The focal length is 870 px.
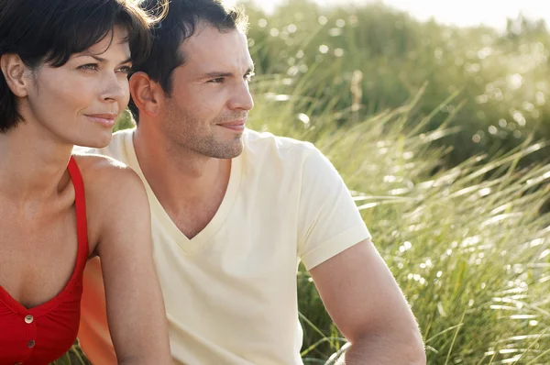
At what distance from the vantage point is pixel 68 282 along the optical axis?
2.49m

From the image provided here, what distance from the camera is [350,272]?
2.64m

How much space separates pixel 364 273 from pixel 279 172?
0.42 metres

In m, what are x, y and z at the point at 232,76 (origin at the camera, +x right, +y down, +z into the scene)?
(-0.13, -0.33, 2.74)

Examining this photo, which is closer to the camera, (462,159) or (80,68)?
(80,68)

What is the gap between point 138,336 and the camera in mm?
2447

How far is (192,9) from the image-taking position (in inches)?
109

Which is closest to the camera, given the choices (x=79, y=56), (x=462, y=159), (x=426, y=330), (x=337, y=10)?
(x=79, y=56)

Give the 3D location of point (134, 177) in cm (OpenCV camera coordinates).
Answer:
(-42, -1, 258)

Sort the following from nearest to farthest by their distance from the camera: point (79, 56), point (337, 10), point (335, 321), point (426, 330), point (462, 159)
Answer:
point (79, 56) → point (335, 321) → point (426, 330) → point (462, 159) → point (337, 10)

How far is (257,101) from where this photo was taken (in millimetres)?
4910

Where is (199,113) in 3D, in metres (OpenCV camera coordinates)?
(-0.24, -0.22, 2.74)

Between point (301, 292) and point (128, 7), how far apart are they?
1.65m

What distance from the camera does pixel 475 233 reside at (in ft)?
12.7

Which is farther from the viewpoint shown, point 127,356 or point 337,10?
point 337,10

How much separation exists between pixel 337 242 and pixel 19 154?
37.8 inches

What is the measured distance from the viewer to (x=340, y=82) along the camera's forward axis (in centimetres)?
682

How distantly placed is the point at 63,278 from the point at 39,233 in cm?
15

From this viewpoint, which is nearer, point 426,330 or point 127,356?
point 127,356

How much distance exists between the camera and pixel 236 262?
2.70 metres

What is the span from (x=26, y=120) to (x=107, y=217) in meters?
0.38

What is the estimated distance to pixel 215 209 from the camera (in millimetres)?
2773

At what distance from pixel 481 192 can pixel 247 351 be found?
1.78 meters
